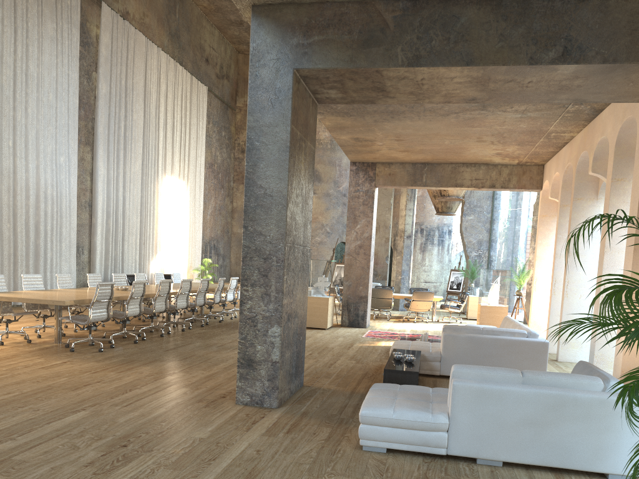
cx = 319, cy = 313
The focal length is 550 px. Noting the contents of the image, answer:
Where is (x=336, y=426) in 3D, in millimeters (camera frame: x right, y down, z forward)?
(154, 1020, 4932)

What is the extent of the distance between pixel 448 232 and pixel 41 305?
19.8m

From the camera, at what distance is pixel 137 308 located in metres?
9.23

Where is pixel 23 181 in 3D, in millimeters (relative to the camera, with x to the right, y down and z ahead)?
(-7163, -3206, 13267)

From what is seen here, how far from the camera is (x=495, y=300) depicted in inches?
1133

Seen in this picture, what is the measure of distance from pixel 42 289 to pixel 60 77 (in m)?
7.80

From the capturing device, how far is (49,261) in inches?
569

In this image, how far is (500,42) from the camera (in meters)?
4.78

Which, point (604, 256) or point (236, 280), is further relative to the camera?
point (236, 280)

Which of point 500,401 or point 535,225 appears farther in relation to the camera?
point 535,225

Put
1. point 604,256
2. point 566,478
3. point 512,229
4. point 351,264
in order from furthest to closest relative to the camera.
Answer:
point 512,229 → point 351,264 → point 604,256 → point 566,478

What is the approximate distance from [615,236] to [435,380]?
3.08 m

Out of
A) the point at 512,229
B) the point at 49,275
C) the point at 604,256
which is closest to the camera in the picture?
the point at 604,256

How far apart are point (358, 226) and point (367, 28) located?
309 inches

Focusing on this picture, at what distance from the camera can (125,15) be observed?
17.3m

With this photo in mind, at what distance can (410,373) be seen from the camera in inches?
229

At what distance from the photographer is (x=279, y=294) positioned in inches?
211

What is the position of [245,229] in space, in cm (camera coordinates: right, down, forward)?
(-72, -82, 537)

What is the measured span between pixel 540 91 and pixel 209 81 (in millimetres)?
21200

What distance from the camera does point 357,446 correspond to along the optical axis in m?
4.43

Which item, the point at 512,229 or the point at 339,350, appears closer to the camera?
the point at 339,350

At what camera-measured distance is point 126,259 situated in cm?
1809

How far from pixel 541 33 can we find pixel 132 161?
15746 mm
